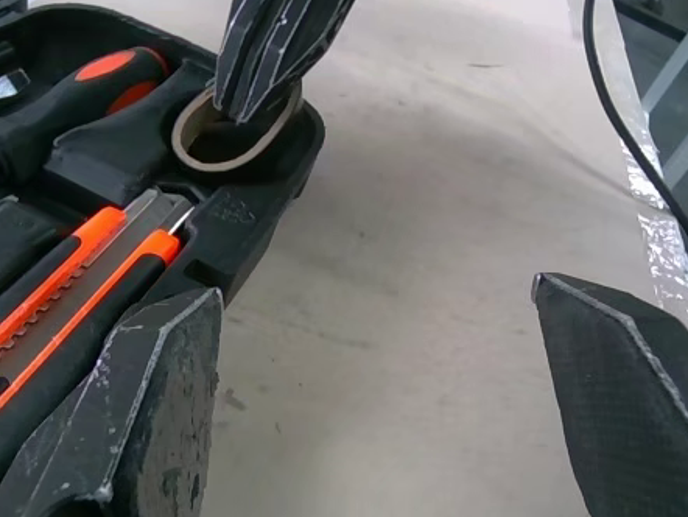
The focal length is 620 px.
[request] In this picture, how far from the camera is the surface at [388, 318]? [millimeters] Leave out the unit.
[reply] 213
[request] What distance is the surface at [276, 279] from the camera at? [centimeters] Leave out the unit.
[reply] 21.2
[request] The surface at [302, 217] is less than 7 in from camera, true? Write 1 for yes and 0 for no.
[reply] 0
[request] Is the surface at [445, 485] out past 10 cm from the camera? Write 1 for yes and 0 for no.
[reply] 1
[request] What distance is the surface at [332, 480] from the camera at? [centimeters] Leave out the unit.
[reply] 16.4
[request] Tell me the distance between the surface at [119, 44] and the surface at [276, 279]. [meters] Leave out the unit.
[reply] 0.132
